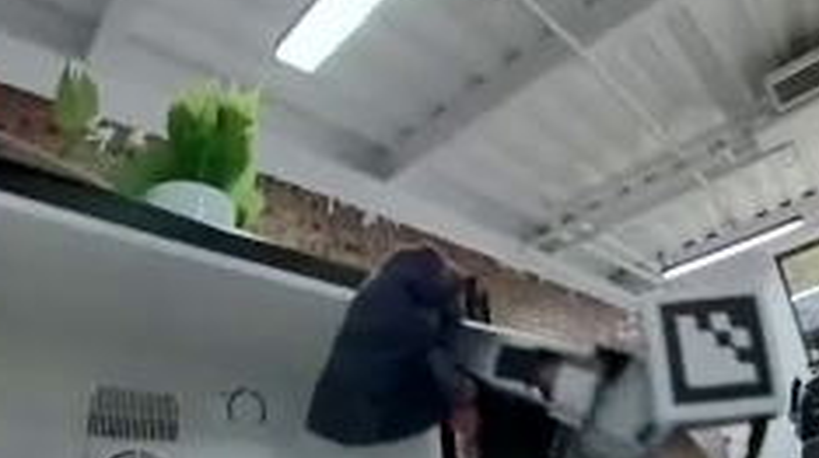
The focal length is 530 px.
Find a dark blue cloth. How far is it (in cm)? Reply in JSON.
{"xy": [393, 382], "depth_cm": 29.6}
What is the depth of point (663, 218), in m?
3.87
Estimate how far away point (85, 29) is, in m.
2.12
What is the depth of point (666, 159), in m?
3.29
